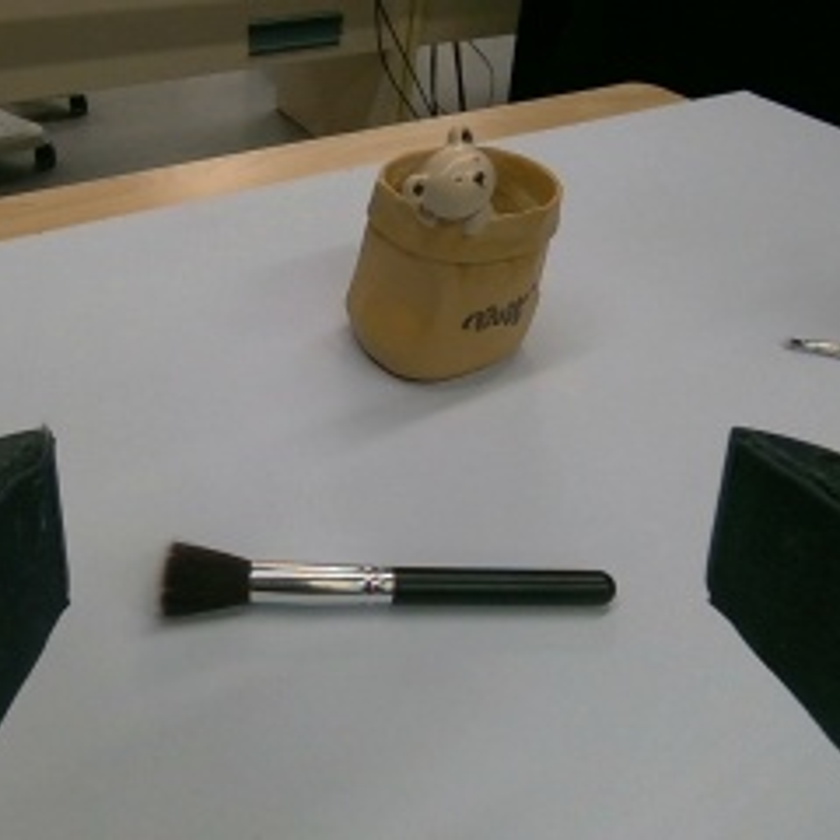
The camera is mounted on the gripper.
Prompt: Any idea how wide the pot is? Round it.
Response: 8 centimeters

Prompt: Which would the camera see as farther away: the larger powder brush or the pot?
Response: the pot

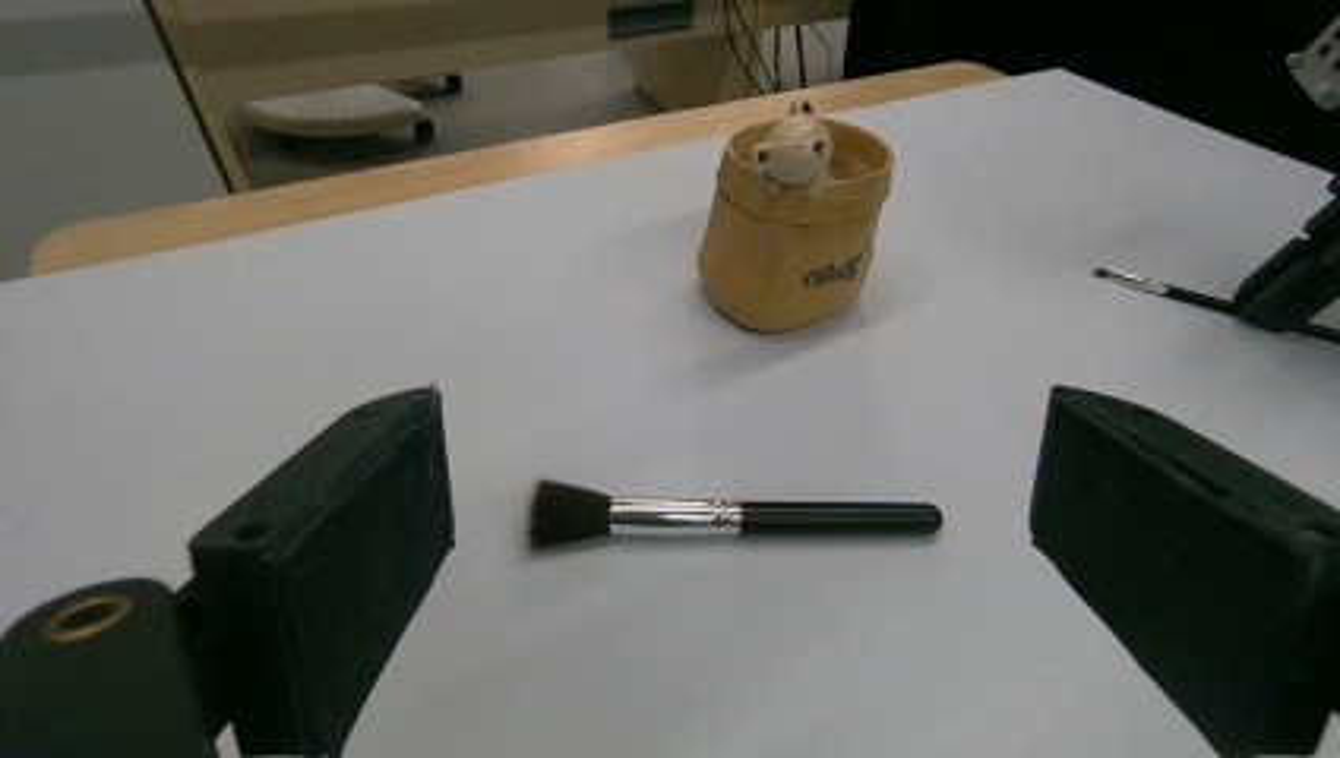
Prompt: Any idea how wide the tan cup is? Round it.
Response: 7 centimeters

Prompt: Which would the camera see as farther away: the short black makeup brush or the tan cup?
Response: the tan cup

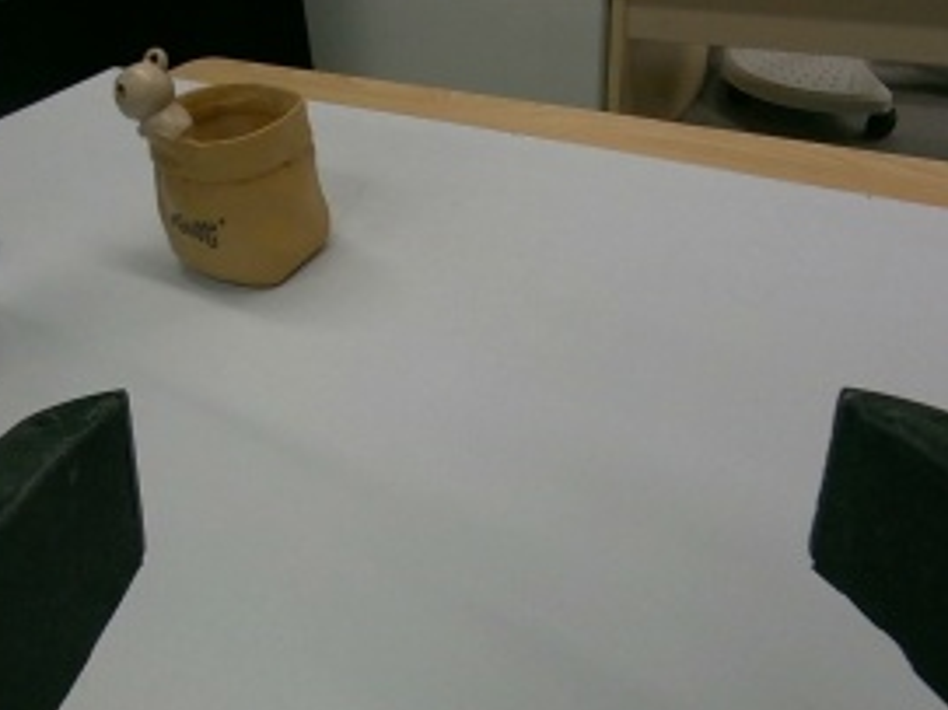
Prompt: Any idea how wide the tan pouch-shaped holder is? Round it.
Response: 7 centimeters

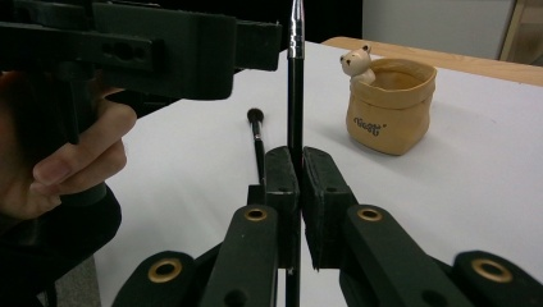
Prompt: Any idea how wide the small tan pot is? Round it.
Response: 8 centimeters

